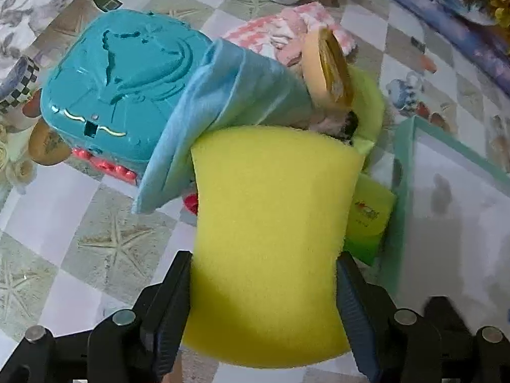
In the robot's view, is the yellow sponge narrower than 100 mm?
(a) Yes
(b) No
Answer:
(a) Yes
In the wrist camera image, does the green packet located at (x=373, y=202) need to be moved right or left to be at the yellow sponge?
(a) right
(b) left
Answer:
(b) left
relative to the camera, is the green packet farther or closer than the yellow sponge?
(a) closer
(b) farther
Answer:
(b) farther
